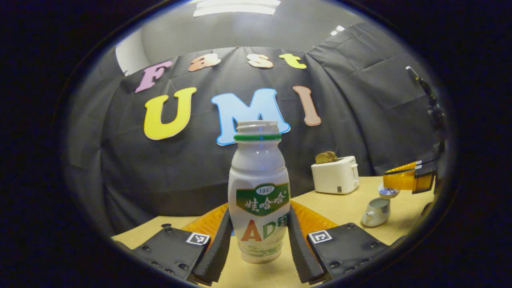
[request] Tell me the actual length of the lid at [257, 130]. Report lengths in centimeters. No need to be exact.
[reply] About 3cm
